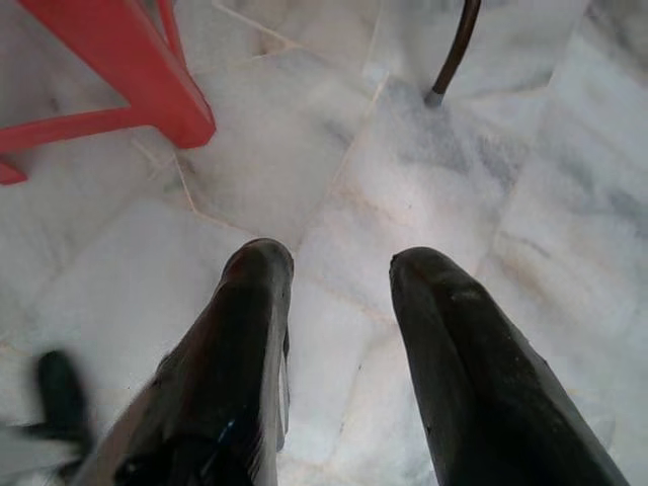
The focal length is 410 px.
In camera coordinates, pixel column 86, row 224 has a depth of 64.1 cm.
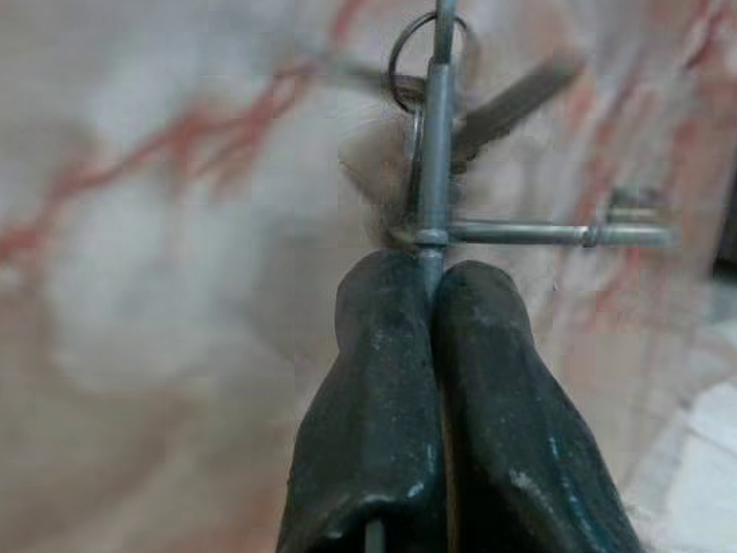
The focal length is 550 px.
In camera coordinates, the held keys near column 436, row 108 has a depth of 10.4 cm.
